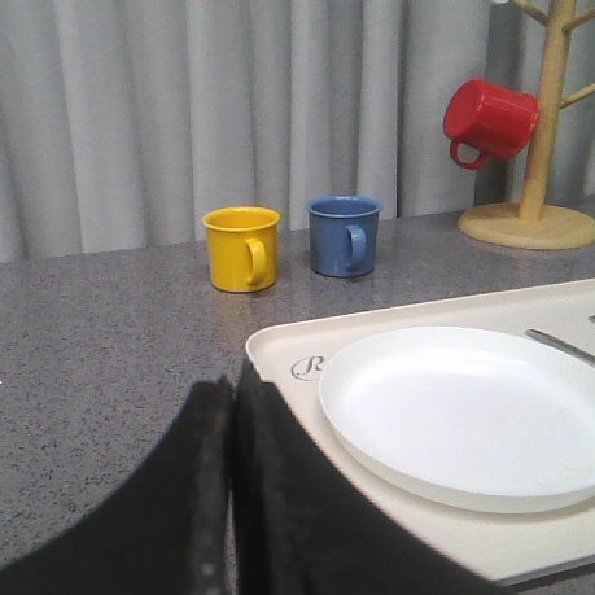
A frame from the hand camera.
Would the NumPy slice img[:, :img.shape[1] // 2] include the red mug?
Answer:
no
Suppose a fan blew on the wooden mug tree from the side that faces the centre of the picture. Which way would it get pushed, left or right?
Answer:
right
